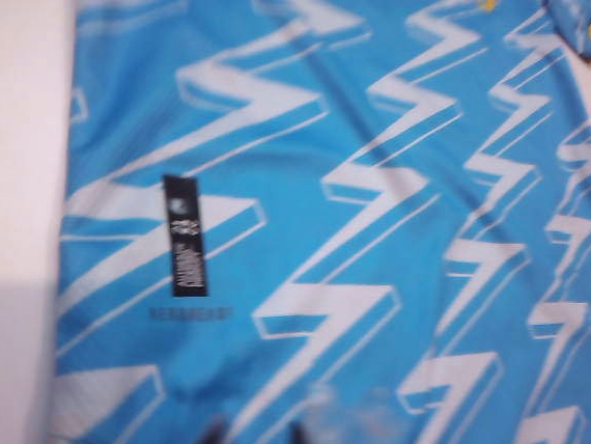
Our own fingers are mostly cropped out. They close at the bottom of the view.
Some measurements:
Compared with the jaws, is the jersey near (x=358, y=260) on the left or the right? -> right
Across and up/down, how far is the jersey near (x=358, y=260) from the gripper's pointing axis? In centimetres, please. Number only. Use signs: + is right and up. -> 3.7, -4.7
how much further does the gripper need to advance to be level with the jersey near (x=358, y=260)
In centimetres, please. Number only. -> 15.2
